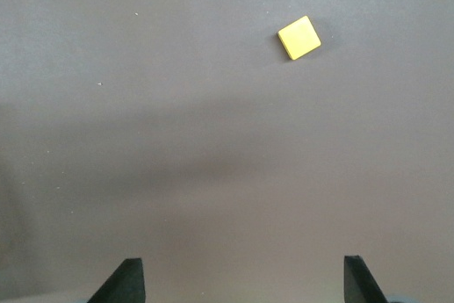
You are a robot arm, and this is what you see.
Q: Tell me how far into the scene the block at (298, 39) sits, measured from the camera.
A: 52.8 centimetres
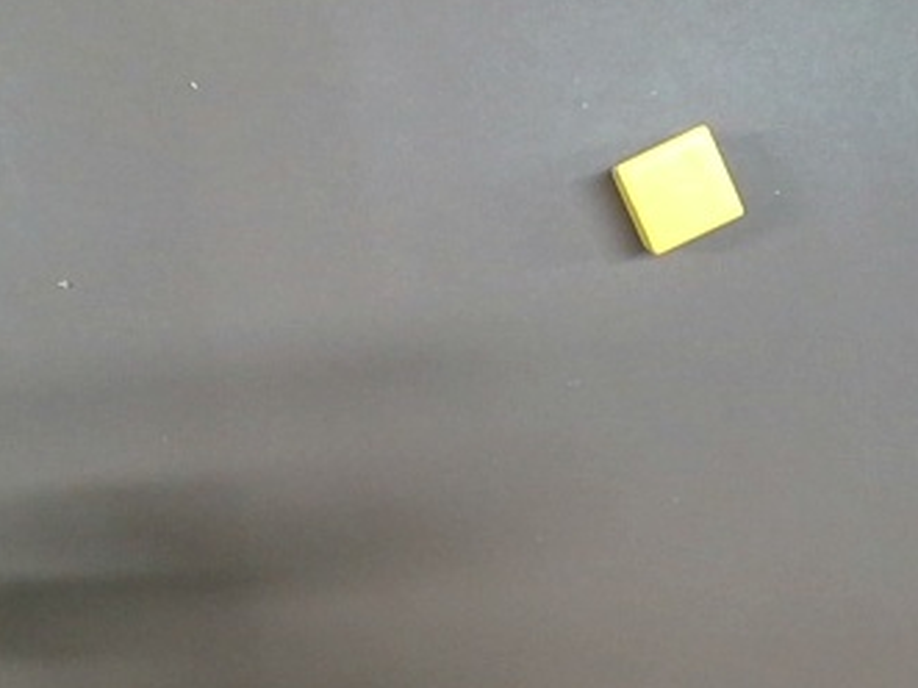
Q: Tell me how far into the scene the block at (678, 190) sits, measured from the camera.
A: 54.8 centimetres
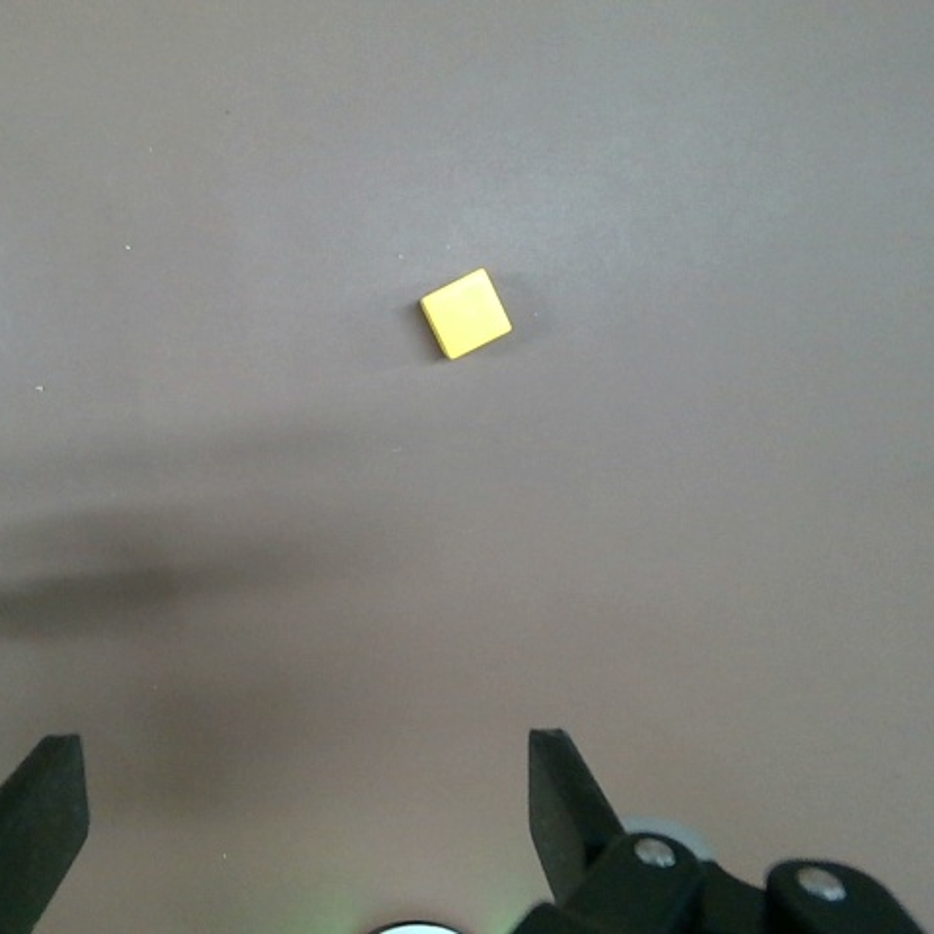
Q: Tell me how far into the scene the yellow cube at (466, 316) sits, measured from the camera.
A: 55.3 centimetres
